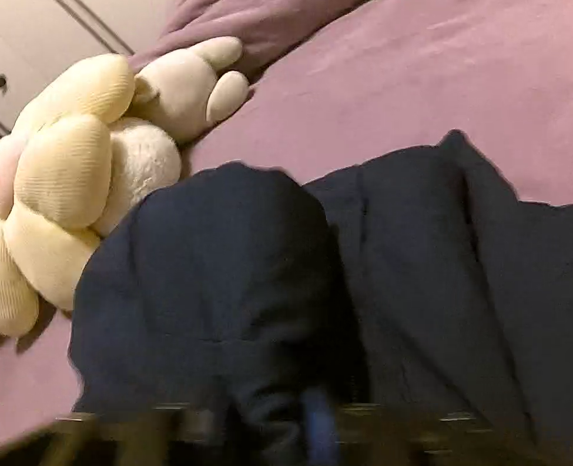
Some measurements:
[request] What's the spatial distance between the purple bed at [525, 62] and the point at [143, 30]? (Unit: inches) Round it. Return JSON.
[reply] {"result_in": 77}
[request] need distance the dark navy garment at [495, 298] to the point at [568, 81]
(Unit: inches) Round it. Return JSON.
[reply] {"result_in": 9}
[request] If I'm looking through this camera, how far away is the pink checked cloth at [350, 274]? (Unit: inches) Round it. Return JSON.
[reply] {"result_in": null}
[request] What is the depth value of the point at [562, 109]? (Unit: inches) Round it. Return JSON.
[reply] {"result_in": 10}
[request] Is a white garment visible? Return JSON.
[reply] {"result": false}
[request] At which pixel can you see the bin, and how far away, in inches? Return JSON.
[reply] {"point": null, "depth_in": null}
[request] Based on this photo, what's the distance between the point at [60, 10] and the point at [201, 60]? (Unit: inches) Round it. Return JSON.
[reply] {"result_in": 64}
